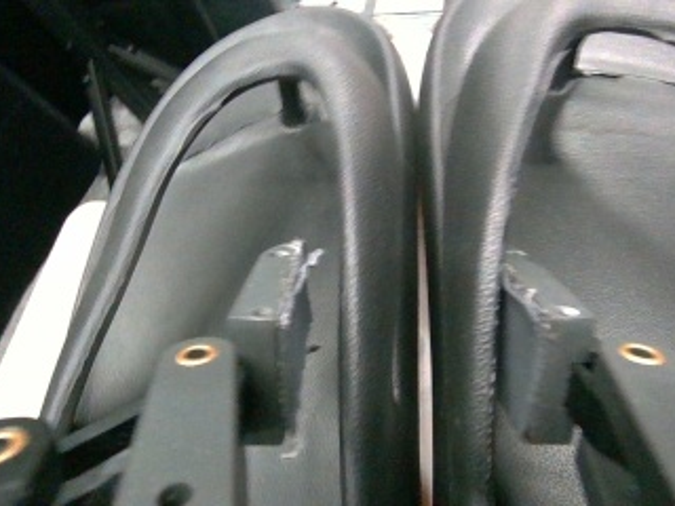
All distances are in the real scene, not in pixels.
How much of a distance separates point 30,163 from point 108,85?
0.322 meters

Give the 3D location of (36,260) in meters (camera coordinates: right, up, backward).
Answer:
(-0.768, -0.019, -1.192)

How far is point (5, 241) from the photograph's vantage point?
111.6cm

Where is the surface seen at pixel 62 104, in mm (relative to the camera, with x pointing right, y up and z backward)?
(-712, 386, -1205)

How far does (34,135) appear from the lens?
112.8 cm

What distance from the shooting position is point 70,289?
16.24 inches

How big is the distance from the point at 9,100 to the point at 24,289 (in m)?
0.459

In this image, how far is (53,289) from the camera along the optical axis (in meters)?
0.418

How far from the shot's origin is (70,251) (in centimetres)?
43.2

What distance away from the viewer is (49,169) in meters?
1.180

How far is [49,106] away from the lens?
3.738 feet

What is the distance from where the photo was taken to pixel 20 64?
108.1 centimetres

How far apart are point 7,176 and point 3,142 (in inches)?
3.05

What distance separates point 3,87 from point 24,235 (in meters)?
0.345

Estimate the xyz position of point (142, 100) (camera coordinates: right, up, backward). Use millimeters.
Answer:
(-588, 462, -1399)

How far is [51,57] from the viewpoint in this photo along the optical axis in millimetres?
1144
